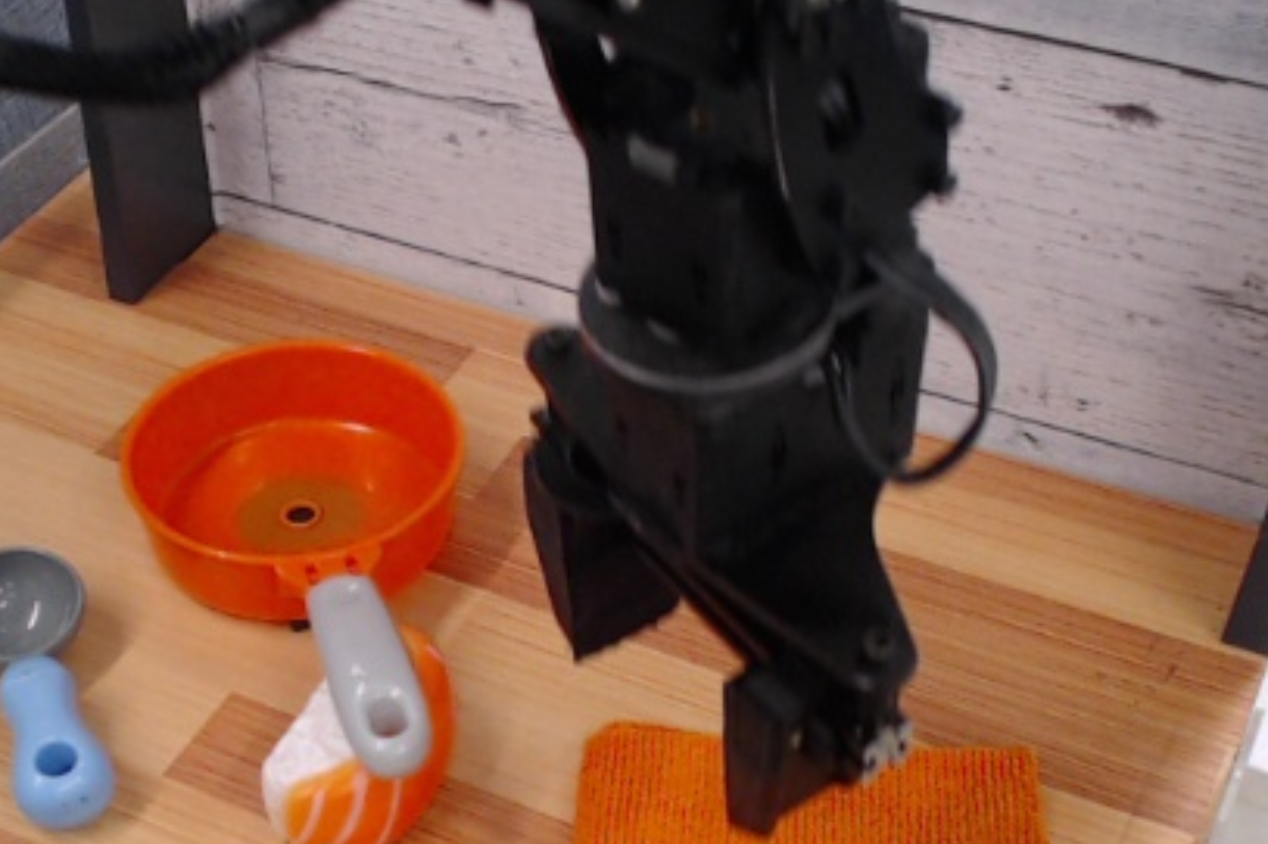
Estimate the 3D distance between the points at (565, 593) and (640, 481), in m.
0.059
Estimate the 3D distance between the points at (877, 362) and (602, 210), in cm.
5.6
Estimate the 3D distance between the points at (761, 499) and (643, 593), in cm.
7.7
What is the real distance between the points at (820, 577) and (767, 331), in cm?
4.8
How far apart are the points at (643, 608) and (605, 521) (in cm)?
3.3
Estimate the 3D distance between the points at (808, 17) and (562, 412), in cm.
13.3
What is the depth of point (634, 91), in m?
0.269
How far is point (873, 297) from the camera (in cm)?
29.2
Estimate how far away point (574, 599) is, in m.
0.375
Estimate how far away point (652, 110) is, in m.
0.266
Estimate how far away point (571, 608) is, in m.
0.380
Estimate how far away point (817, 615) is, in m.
0.308
